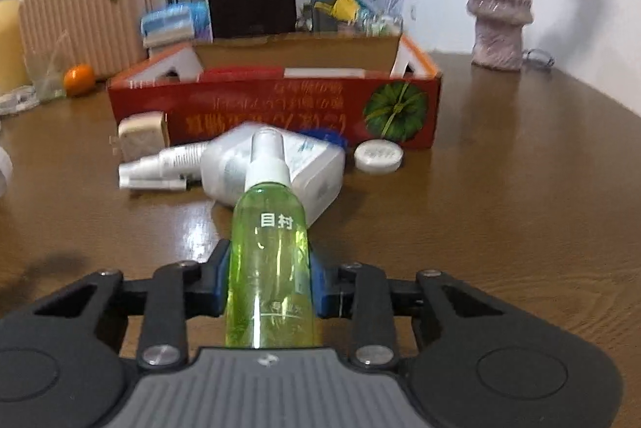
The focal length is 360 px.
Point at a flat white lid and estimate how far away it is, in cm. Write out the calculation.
Location: (380, 155)
Endpoints: (353, 156), (403, 156)
Apparent size = 403 - 353 = 50 px
Real size ≈ 4.2 cm
Depth = focal length · real size / apparent size = 360 · 4.2 / 50 = 30.2 cm
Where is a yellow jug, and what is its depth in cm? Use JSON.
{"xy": [2, 35], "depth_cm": 62.7}
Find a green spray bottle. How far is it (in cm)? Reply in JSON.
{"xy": [271, 260], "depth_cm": 11.5}
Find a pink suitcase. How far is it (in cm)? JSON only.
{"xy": [87, 25], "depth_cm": 60.9}
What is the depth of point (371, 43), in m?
0.484
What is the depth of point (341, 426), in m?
0.039
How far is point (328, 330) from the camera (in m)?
0.149
